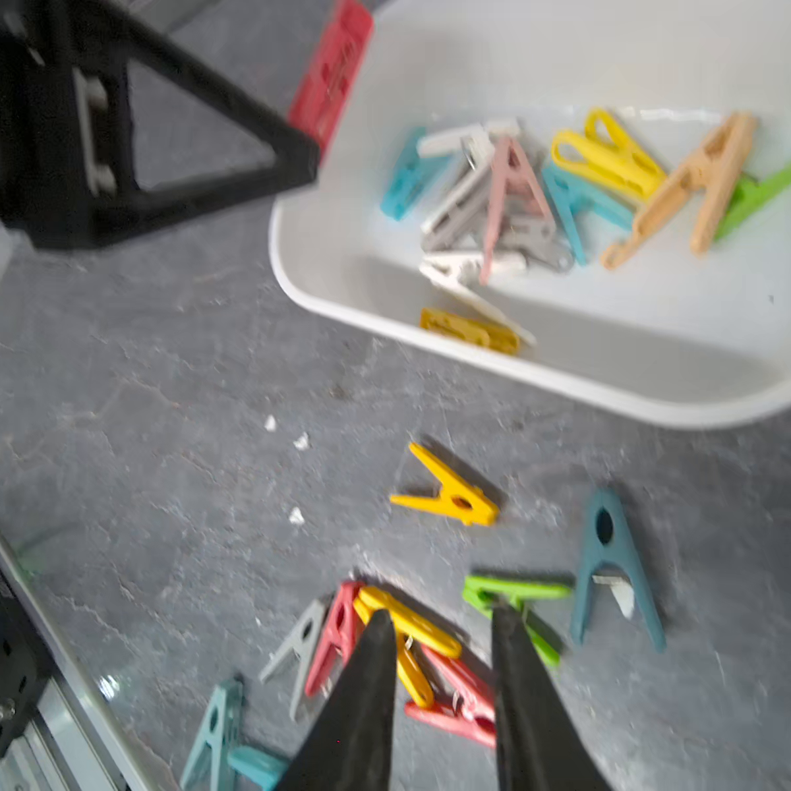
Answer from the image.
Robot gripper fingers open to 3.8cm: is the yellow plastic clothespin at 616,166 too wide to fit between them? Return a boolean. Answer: false
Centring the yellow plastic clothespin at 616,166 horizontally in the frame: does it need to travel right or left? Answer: left
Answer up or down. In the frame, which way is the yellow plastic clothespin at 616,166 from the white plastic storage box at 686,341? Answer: up
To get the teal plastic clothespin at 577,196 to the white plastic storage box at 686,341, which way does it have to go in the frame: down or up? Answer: down
